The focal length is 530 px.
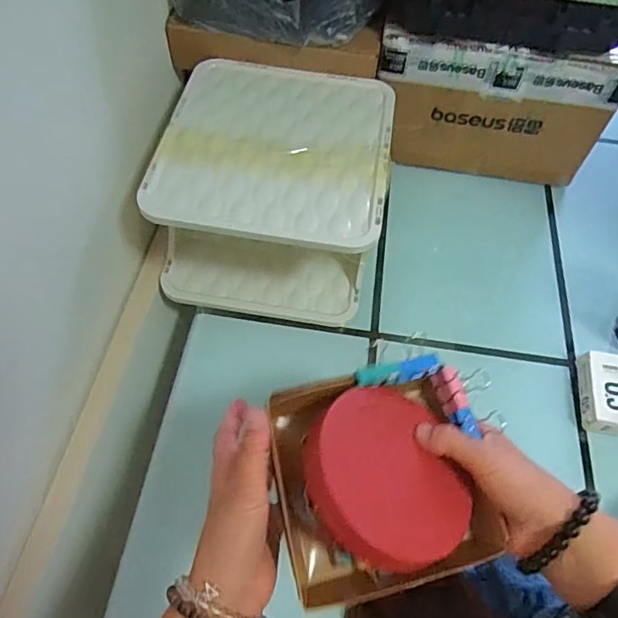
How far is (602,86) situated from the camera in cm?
61.4

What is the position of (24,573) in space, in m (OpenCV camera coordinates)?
(-0.256, 0.238, 0.473)

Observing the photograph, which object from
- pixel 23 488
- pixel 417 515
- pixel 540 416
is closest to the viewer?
pixel 417 515

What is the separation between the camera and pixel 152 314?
0.63 m

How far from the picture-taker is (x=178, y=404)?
559 mm

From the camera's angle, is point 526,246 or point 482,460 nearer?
point 482,460

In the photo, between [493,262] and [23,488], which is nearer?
[23,488]

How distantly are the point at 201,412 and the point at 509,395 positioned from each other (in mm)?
348

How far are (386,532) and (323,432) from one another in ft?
0.23

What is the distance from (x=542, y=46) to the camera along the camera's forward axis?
0.59m

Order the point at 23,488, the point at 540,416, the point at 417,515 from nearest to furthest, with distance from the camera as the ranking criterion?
the point at 417,515, the point at 23,488, the point at 540,416

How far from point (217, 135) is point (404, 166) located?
0.31 metres

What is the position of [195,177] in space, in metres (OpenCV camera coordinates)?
(-0.114, -0.132, 0.528)

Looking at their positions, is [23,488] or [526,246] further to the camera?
[526,246]

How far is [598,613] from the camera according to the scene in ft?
1.00

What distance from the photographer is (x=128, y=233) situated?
0.60 meters

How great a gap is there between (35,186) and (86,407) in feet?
0.75

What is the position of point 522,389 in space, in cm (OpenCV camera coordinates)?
(24.5, 9.3, 60.3)

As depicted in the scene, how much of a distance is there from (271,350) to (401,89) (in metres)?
0.37

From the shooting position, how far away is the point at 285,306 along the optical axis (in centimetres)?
62.4

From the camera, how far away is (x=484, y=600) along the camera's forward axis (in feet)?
1.49

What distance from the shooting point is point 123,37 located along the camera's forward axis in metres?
0.57

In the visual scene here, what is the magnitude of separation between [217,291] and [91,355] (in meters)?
0.16
